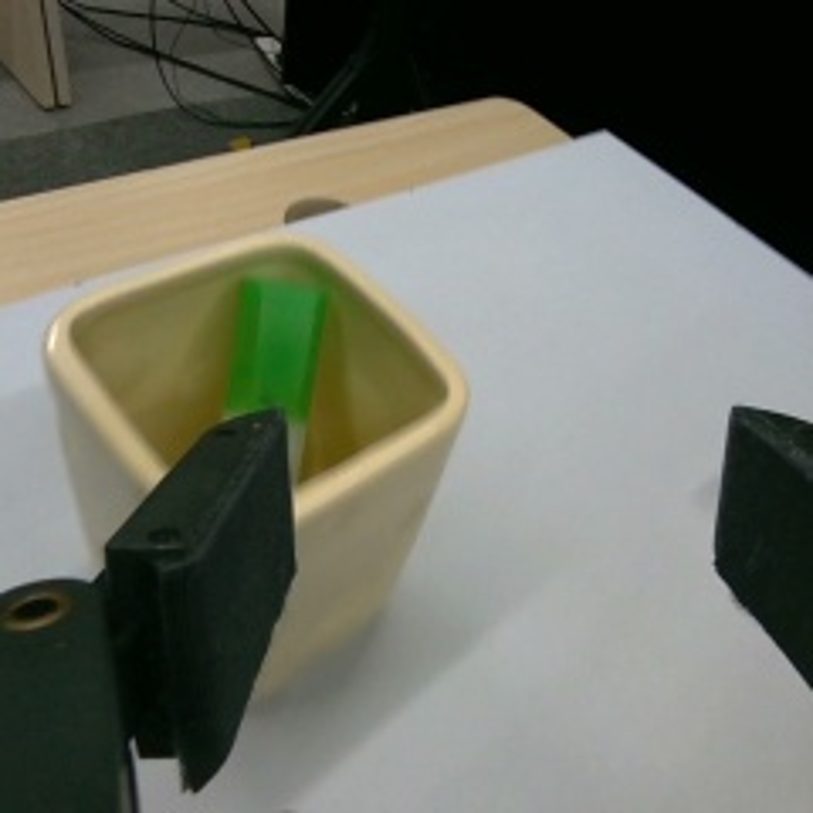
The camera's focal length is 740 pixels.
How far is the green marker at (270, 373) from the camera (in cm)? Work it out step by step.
Physical size ≈ 2.2 cm
Edge pixels: (232, 369), (313, 379)
Size in the image = √((313 - 232)² + (379 - 369)²) = 82 px
Distance from the camera = focal length × physical size / size in the image = 740 × 2.2 / 82 = 19.9 cm
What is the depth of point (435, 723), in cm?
24.5
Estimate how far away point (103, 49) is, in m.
1.771
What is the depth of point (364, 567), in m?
0.204
